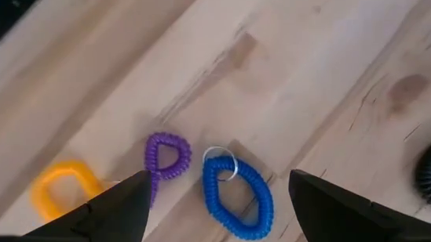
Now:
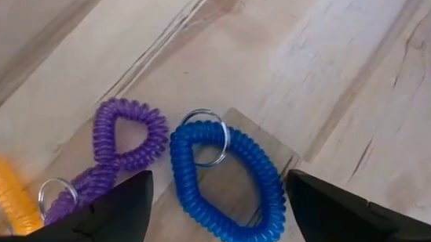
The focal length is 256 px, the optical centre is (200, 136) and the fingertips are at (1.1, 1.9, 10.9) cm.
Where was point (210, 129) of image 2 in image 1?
[226, 161]
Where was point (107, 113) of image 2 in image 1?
[153, 143]
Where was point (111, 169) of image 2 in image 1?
[155, 179]
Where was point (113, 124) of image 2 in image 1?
[156, 149]
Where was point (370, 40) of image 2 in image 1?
[337, 95]
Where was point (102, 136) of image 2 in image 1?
[150, 158]
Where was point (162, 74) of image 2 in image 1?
[189, 113]
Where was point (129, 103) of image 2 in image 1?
[167, 136]
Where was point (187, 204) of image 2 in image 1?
[211, 209]
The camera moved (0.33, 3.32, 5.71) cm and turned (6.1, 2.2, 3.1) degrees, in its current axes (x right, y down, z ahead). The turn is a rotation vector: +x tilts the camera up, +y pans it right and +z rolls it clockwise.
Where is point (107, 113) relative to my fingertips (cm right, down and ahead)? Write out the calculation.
Same point in image 1: (153, 143)
Lens distortion: small
With the camera's turn undone = (153, 143) rotated by (-6.1, -2.2, -3.1) degrees = (143, 173)
Shift in y = 173 - 113 = 60 px
Pixels from centre = 173 - 136 = 37 px
Depth = (focal length * move down - pixels from centre * move ahead) / shift = (256 * 3.32 - 37 * 5.71) / 60 = (849.92 - 211.27) / 60 = 638.65 / 60 = 10.6 cm
Right of the camera = (x - centre x) * depth / focal length = (107 - 200) * 10.6 / 256 = -3.9 cm
Down from the camera = (y - centre y) * depth / focal length = (113 - 136) * 10.6 / 256 = -1.0 cm
From the fingertips = (right, down, depth) - fingertips = (-3.9, -1.0, 10.6) - (1.1, 1.9, 10.9) = (-5.0, -2.9, -0.3) cm
Between the fingers? no
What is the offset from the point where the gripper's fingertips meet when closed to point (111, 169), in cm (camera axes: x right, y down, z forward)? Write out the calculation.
Same point in image 1: (155, 179)
Lens distortion: small
With the camera's turn undone = (155, 179) rotated by (-6.1, -2.2, -3.1) degrees = (147, 211)
Shift in y = 211 - 169 = 42 px
Pixels from centre = 211 - 136 = 75 px
Depth = (focal length * move down - pixels from centre * move ahead) / shift = (256 * 3.32 - 75 * 5.71) / 42 = (849.92 - 428.25) / 42 = 421.67 / 42 = 10.0 cm
Right of the camera = (x - centre x) * depth / focal length = (111 - 200) * 10.0 / 256 = -3.5 cm
Down from the camera = (y - centre y) * depth / focal length = (169 - 136) * 10.0 / 256 = 1.3 cm
From the fingertips = (right, down, depth) - fingertips = (-3.5, 1.3, 10.0) - (1.1, 1.9, 10.9) = (-4.6, -0.6, -0.9) cm
Between the fingers? maybe
